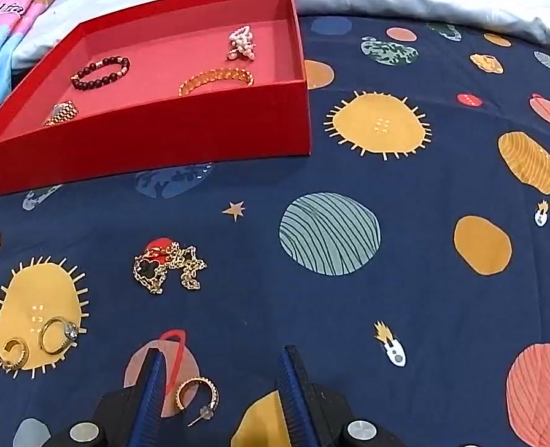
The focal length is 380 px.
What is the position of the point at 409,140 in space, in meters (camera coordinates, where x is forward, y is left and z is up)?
(0.225, -0.084, 0.052)

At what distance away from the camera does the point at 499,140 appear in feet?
0.733

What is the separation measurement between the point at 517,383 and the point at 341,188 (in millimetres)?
132

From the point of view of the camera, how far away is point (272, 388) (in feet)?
0.462

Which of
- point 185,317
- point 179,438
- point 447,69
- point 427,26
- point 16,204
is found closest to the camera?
point 179,438

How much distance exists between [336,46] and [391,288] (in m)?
0.242

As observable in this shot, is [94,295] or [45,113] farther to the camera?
[45,113]

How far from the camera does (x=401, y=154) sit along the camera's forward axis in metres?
0.217

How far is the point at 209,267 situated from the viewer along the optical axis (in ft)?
0.590

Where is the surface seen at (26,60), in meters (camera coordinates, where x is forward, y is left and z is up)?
(0.390, 0.313, 0.228)

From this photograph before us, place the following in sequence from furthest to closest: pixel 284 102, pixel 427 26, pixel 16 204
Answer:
pixel 427 26, pixel 16 204, pixel 284 102

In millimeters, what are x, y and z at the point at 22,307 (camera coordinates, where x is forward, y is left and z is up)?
(173, 139, -44)

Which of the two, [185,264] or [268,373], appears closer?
[268,373]

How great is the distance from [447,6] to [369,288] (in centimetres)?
35.2

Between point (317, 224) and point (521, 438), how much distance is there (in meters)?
0.140

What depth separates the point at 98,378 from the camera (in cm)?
14.7

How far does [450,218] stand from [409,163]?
4.3 cm

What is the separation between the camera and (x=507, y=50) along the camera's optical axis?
0.324 metres

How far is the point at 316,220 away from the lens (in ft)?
0.626

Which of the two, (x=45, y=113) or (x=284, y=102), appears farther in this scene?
(x=45, y=113)

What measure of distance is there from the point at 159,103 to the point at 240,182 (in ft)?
0.203

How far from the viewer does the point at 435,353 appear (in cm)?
14.2

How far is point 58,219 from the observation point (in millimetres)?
212
